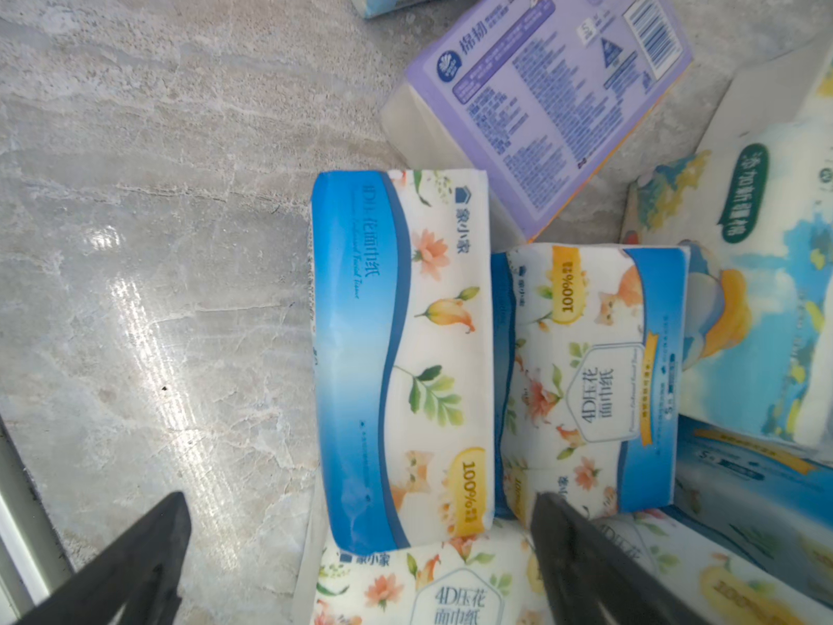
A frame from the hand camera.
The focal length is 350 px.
Query: Does the floral pack at (404, 358) sit within 0.8 cm of the gripper's aim axis? Return a boolean.
Result: false
Query: Where the lavender pack at (552, 103) is the reference, is the floral pack at (404, 358) right or left of it in the photo?
Result: left
Query: Should the gripper be moved down or up in the picture so that it moves toward the lavender pack at (552, 103)?
Result: up
